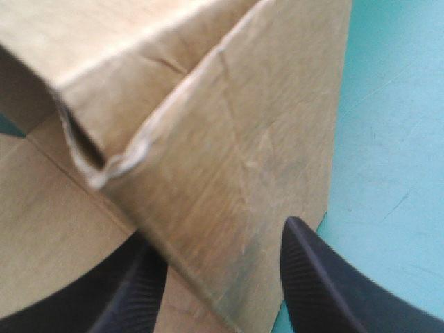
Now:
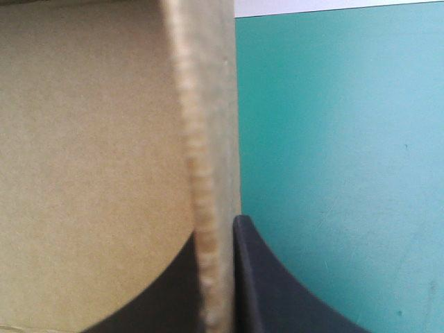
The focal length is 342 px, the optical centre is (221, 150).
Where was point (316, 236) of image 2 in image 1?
[366, 101]
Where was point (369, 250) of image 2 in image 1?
[441, 126]
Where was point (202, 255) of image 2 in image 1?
moved
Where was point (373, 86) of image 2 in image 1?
out of view
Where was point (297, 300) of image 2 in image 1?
on the gripper
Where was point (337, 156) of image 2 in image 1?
[420, 24]
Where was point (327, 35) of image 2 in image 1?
out of view
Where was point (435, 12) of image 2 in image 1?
out of view
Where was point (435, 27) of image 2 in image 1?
out of view
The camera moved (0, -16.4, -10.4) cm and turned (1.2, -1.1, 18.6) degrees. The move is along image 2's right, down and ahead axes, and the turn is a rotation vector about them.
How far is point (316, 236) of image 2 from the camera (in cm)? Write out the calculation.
Same point in image 1: (366, 101)
Lens distortion: small
Corrected for the turn = (366, 101) rotated by (-1.2, 1.1, -18.6) degrees = (351, 63)
Parallax in y = 63 - 236 = -173 px
Pixels from centre = 63 - 150 = -87 px
Depth = (focal length * move down - pixels from centre * move ahead) / parallax = (342 * (-16.4) - (-87) * (-10.4)) / (-173) = (-5608.8 - 904.8) / (-173) = -6513.6 / (-173) = 37.7 cm
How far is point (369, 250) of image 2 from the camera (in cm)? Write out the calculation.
Same point in image 1: (441, 126)
Lens distortion: small
Corrected for the turn = (441, 126) rotated by (-1.2, 1.1, -18.6) degrees = (431, 62)
Parallax in y = 62 - 250 = -188 px
Pixels from centre = 62 - 150 = -88 px
Depth = (focal length * move down - pixels from centre * move ahead) / parallax = (342 * (-16.4) - (-88) * (-10.4)) / (-188) = (-5608.8 - 915.2) / (-188) = -6524 / (-188) = 34.7 cm
